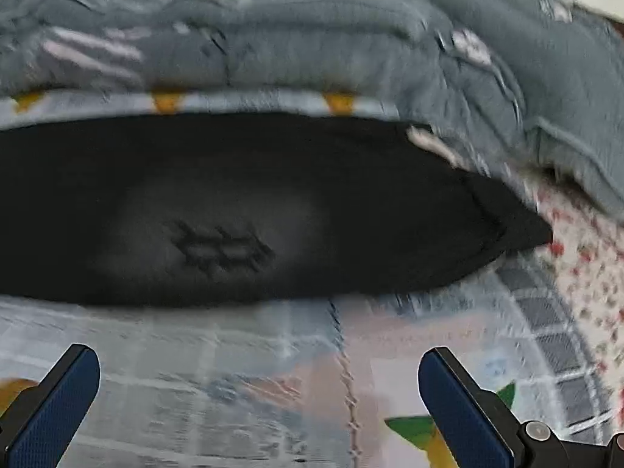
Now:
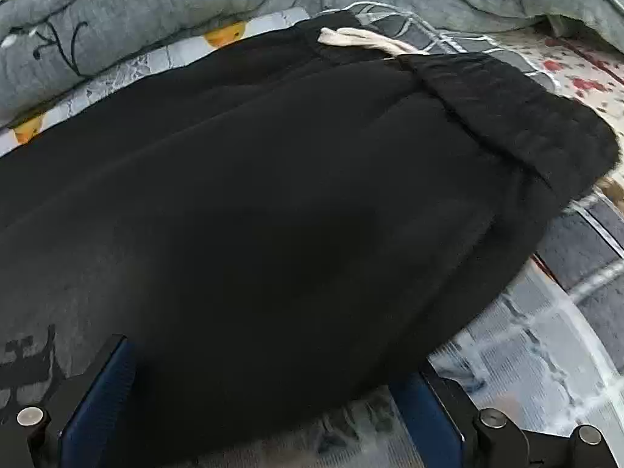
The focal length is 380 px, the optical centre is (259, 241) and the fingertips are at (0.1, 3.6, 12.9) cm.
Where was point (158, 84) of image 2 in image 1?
[293, 117]
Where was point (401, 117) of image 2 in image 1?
[451, 192]
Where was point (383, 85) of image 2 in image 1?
[441, 174]
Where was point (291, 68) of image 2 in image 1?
[385, 145]
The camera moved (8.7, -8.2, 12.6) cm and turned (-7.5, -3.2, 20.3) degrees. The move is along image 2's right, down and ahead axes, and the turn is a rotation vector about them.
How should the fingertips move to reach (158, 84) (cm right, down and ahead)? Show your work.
Match in image 1: (293, 117)
Lens distortion: too large to triangulate
Depth ≈ 29.1 cm
Right of the camera ≈ -8.4 cm
Down from the camera ≈ -13.2 cm
From the fingertips = (right, down, depth) − fingertips = (-8.4, -13.2, 29.1) − (0.1, 3.6, 12.9) = (-8.5, -16.8, 16.2) cm
Between the fingers? no
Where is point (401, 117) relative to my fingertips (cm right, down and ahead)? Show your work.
Match in image 1: (451, 192)
Lens distortion: too large to triangulate
Depth ≈ 13.9 cm
Right of the camera ≈ 5.7 cm
Down from the camera ≈ -5.0 cm
From the fingertips = (right, down, depth) − fingertips = (5.7, -5.0, 13.9) − (0.1, 3.6, 12.9) = (5.6, -8.6, 1.0) cm
Between the fingers? no
